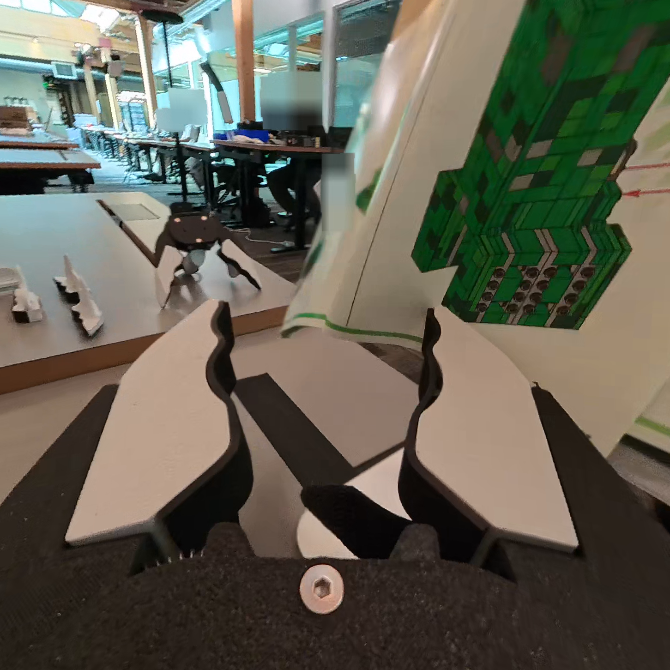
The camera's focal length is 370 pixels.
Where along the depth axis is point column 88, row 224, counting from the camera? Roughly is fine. 92 cm
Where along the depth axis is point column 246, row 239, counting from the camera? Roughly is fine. 356 cm
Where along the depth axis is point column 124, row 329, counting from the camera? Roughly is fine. 45 cm
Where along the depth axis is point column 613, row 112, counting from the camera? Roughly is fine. 12 cm
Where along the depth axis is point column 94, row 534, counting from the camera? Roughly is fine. 6 cm
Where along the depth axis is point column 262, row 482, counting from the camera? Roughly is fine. 31 cm
